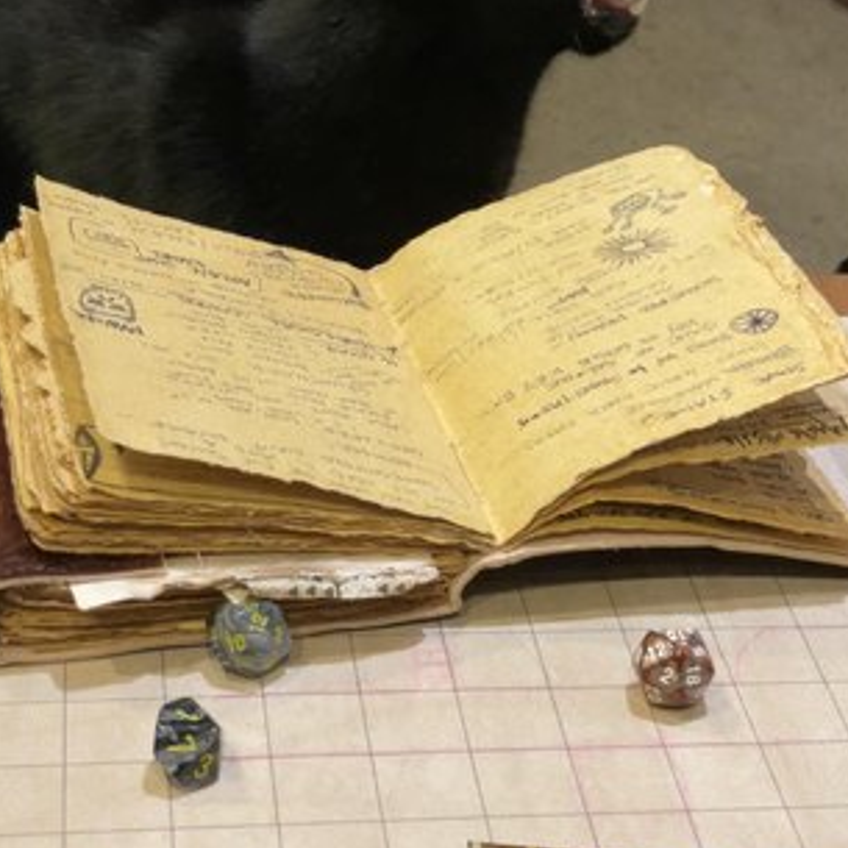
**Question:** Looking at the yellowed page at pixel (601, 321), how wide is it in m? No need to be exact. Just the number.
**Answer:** 0.12

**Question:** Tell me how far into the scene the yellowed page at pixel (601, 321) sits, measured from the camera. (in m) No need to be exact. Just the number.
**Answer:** 0.87

